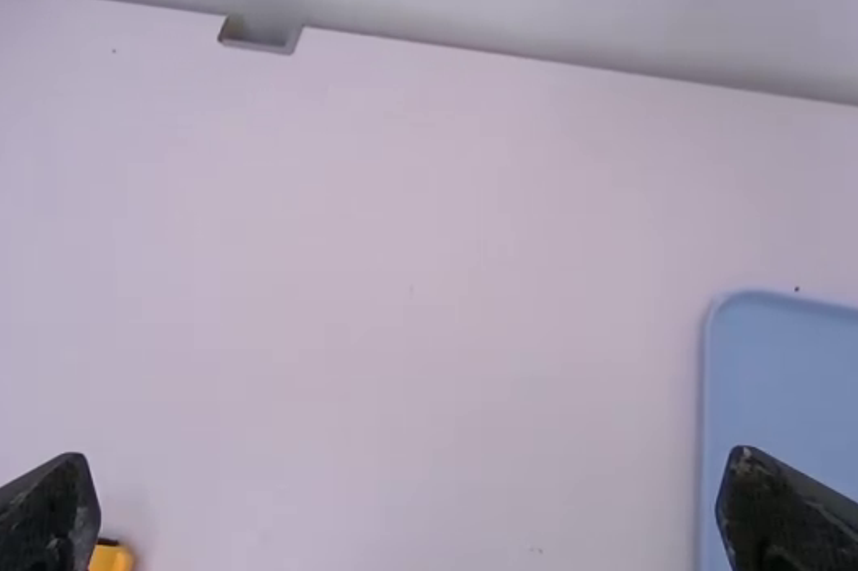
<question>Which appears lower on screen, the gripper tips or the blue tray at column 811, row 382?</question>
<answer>The gripper tips.</answer>
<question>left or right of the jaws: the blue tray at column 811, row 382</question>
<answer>Right.</answer>
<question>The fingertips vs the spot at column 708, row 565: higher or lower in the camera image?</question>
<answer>Higher.</answer>
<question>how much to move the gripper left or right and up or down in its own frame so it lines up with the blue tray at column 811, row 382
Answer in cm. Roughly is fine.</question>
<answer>Right: 24 cm, down: 16 cm.</answer>
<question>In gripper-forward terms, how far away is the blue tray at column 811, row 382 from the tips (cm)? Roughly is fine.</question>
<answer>24 cm.</answer>
